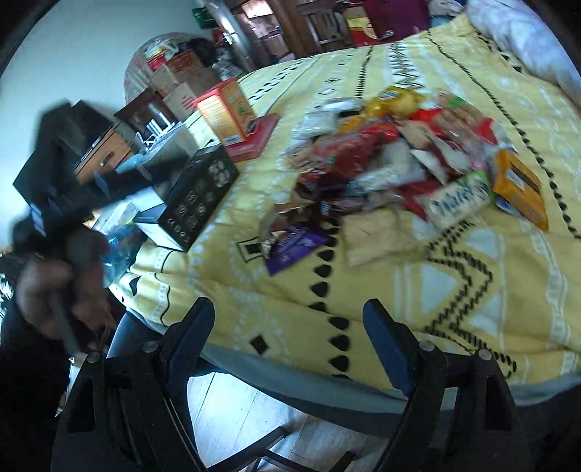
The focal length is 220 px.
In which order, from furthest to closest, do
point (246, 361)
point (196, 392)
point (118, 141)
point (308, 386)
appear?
point (118, 141) > point (196, 392) > point (246, 361) > point (308, 386)

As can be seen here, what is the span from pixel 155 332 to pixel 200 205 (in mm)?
210

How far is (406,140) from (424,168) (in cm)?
5.9

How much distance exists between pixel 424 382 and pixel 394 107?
0.329m

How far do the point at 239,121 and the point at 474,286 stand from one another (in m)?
0.465

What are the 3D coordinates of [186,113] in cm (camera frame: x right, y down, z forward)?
(-86.5, -108.0, 149.5)

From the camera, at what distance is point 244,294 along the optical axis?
0.223 m

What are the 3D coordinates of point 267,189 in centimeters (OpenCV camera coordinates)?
(-3.4, -8.1, 33.8)

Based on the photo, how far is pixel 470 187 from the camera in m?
0.166

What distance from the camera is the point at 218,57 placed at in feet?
5.200

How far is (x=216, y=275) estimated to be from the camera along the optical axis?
263 millimetres

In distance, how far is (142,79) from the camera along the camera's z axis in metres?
1.250

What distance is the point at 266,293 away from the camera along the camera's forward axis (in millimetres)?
222

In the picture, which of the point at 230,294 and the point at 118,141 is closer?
the point at 230,294

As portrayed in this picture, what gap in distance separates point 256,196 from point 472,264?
29.7 cm

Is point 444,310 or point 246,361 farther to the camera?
point 246,361

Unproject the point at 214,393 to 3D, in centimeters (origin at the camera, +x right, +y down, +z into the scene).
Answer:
(-27.9, 56.4, 65.2)

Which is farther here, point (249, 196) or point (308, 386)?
point (249, 196)

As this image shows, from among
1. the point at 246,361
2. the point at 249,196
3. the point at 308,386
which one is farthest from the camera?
the point at 249,196

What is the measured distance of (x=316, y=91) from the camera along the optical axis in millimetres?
514

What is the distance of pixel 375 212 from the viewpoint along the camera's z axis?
0.226 m

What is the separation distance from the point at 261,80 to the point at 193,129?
0.416 metres

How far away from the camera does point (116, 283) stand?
0.342m
